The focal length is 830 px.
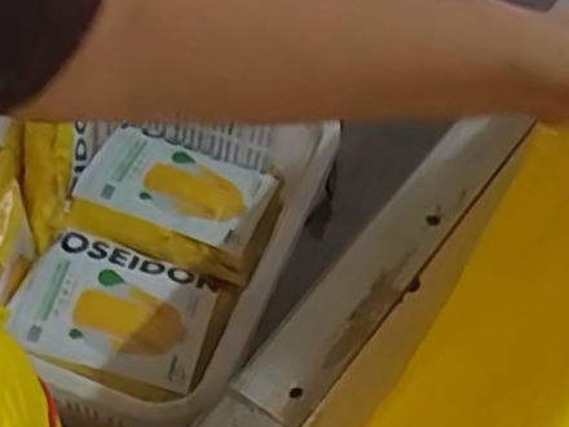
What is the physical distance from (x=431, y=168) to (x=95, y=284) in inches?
26.03

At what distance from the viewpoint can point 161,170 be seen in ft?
4.176

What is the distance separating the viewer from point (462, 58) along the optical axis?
0.394 metres

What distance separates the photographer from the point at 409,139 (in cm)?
147.1

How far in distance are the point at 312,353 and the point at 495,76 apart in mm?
219

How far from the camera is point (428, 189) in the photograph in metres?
0.621

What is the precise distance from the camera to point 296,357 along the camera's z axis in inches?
20.98

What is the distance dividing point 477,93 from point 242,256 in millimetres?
827

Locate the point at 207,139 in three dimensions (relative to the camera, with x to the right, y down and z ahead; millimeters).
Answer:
(-126, -117, 1359)

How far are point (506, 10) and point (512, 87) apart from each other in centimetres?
3.3

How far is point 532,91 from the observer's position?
1.301 ft

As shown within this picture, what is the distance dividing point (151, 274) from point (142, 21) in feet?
2.830

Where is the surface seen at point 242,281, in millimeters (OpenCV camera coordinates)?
(-62, 99, 1201)

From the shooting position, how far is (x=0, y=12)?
294 mm

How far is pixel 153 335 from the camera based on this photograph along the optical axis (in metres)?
1.123

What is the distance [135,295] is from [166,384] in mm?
142

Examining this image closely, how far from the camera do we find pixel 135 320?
3.711 feet

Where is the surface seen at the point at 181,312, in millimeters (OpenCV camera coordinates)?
(-145, 140, 1160)
